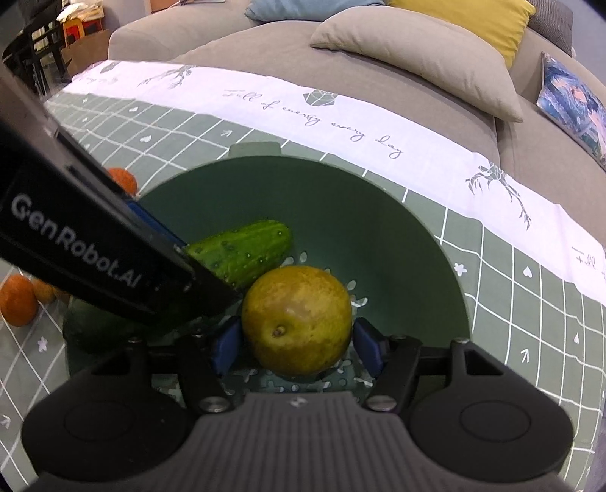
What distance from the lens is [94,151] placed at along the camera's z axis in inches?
11.16

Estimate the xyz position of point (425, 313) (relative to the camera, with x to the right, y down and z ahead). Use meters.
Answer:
(0.069, 0.032, 0.141)

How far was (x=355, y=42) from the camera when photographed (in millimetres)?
421

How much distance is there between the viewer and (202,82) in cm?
38.3

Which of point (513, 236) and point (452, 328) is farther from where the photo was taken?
point (513, 236)

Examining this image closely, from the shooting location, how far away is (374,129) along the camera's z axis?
1.074 feet

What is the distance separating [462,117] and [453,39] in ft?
0.709

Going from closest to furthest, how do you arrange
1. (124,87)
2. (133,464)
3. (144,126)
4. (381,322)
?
1. (133,464)
2. (381,322)
3. (144,126)
4. (124,87)

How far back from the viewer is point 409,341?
0.093m

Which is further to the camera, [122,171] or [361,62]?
[361,62]

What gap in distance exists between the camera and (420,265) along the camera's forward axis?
146 millimetres

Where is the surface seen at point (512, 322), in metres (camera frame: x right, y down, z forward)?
(0.193, 0.061, 0.198)

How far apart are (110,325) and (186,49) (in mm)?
724

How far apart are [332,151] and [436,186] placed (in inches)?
4.79

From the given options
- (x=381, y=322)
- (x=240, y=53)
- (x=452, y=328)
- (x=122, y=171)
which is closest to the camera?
(x=452, y=328)

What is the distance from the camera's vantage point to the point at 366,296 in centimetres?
18.9

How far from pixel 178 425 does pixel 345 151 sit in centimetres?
30.0

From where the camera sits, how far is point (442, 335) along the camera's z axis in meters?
0.126

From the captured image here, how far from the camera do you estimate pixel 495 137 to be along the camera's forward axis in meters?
0.405

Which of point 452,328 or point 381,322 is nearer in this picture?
point 452,328

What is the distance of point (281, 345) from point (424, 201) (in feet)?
0.729

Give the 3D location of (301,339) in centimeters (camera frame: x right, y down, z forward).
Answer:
(0.1, 3.4, 11.2)

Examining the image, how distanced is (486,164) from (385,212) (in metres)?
0.286
